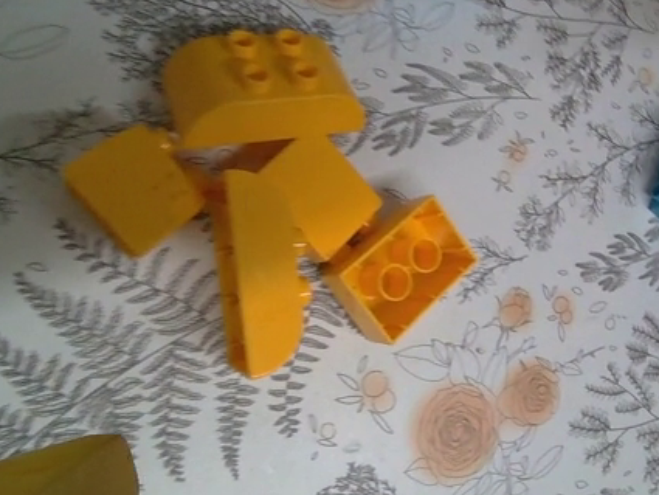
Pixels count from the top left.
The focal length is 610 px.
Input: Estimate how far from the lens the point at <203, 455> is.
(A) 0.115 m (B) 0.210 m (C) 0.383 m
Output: (B)
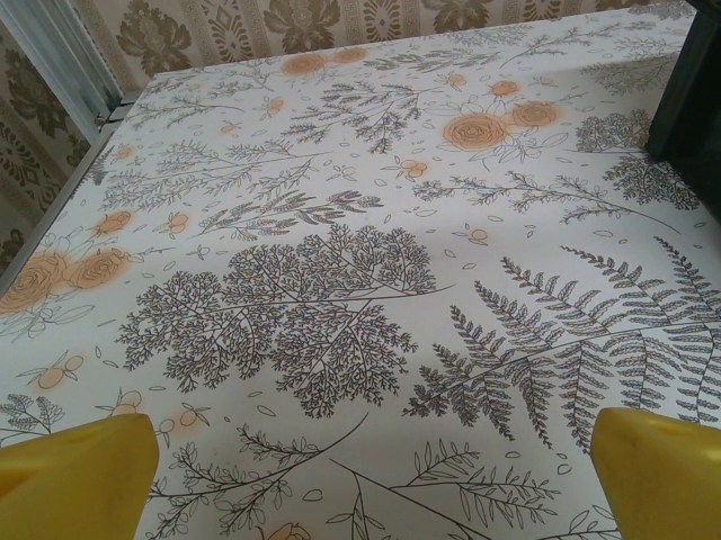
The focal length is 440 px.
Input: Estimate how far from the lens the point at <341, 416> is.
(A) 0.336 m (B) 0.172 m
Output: (B)
